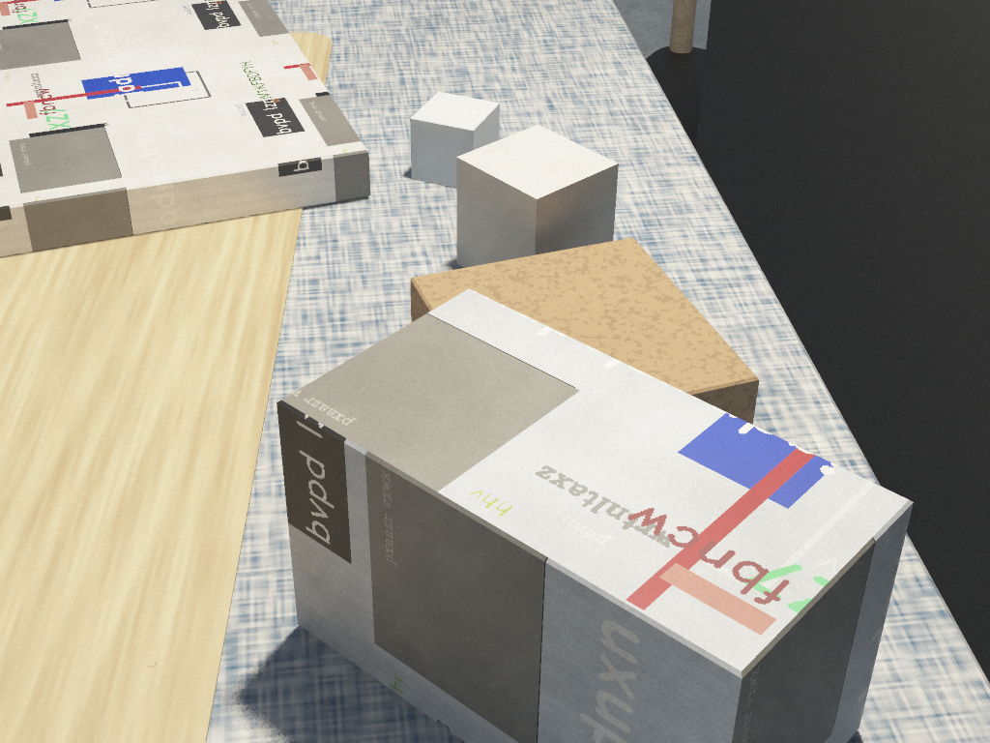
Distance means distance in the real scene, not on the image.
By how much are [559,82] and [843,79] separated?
24.0 centimetres

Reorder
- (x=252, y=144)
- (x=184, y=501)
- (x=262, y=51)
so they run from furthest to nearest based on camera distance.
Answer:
(x=262, y=51)
(x=252, y=144)
(x=184, y=501)

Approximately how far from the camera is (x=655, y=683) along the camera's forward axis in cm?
28.2

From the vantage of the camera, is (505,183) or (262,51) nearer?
(505,183)

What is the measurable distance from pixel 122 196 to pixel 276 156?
0.06 meters

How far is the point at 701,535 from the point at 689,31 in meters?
1.52

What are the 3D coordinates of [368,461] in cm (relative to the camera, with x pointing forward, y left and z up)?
(31.7, 2.8, -2.0)

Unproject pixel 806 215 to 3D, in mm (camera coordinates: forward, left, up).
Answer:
(898, -196, 98)

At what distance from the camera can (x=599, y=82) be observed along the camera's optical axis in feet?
2.15

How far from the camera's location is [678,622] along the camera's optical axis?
0.901ft

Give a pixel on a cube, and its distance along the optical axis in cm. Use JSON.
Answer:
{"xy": [450, 134], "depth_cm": 55.9}

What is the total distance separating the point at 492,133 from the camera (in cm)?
57.4

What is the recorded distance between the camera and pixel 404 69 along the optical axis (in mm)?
666

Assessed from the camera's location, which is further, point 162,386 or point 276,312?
point 276,312

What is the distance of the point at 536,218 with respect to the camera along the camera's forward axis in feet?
1.57

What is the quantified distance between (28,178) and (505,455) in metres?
0.29

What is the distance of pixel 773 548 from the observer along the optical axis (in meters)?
0.29

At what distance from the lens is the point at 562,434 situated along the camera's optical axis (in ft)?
1.06

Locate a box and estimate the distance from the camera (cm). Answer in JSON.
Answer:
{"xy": [578, 545], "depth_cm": 29.2}
